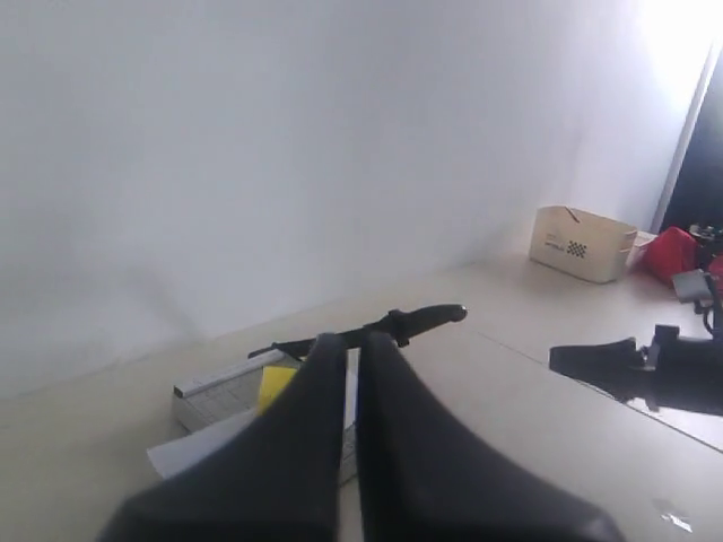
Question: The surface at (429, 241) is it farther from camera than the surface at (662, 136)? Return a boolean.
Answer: False

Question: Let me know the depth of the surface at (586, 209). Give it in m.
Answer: It's 1.87 m away.

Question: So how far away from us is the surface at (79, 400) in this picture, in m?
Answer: Maybe 0.70 m.

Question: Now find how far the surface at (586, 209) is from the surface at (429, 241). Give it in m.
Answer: Best guess: 0.90 m.

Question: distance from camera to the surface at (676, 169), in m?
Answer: It's 2.09 m away.

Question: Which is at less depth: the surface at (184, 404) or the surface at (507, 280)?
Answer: Closer: the surface at (184, 404)

